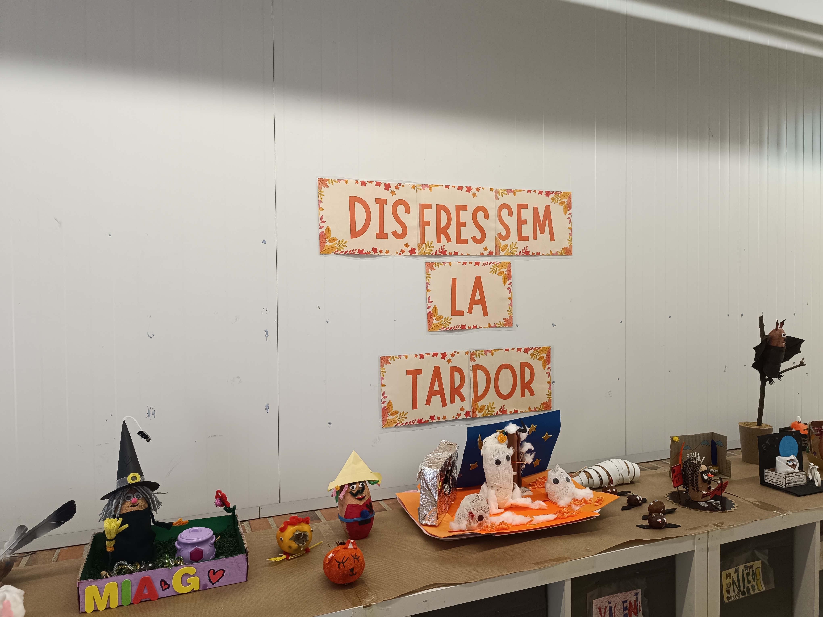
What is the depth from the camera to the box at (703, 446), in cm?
167.5
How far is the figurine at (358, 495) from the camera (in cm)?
129.0
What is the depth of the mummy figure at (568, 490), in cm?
145.6
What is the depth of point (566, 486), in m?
1.412
